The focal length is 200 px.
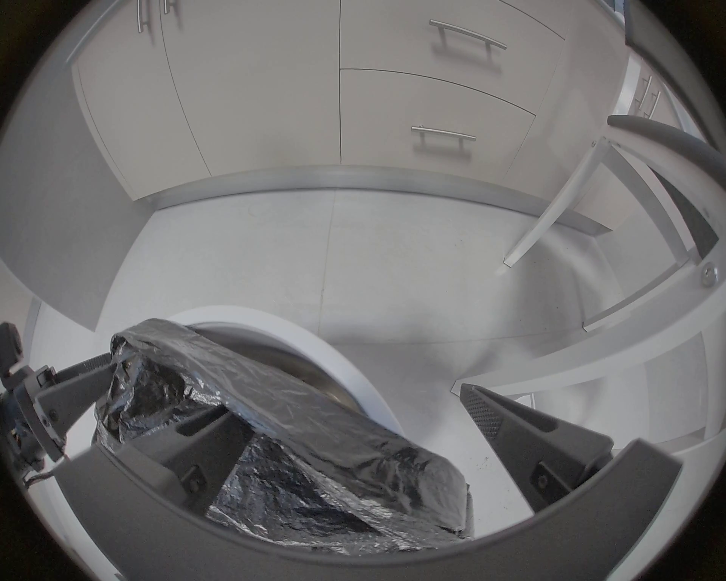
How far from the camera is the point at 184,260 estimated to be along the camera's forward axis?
0.42 metres

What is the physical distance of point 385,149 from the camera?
0.40 meters

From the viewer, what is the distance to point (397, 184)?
0.53 m

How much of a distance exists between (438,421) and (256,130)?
70.3 cm

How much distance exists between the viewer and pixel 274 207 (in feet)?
1.68

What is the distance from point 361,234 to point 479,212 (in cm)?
40.3

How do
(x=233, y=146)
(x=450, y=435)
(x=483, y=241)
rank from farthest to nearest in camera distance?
(x=483, y=241)
(x=233, y=146)
(x=450, y=435)

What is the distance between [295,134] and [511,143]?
20.55 inches

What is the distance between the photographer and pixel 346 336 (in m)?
0.35

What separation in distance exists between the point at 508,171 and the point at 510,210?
0.22m

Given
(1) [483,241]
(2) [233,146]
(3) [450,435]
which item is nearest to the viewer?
(3) [450,435]

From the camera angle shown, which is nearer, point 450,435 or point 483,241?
point 450,435

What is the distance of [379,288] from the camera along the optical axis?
402 mm

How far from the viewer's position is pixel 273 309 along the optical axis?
368mm

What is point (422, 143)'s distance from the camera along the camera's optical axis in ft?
1.24

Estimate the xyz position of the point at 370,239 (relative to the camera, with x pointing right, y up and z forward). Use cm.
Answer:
(2.0, 12.6, 46.4)

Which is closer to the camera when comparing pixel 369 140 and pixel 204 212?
pixel 369 140

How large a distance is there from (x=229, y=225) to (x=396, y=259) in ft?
1.55

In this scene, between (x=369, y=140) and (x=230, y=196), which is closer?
(x=369, y=140)

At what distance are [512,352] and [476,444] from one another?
20.1 cm

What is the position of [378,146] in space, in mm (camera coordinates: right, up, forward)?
(37, 338, 392)

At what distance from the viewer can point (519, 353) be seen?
343 mm

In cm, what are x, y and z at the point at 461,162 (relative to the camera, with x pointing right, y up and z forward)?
(25.0, 32.6, 41.1)
